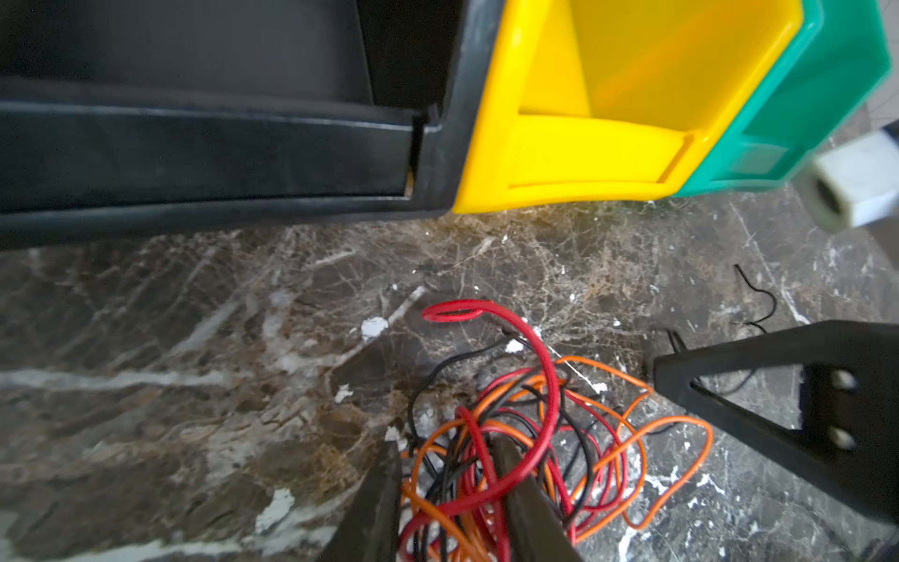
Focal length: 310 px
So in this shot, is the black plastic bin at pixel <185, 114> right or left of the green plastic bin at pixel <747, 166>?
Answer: Left.
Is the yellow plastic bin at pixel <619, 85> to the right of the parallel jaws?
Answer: Yes.
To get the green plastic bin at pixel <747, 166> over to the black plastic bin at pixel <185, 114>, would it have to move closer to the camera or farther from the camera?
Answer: Closer.
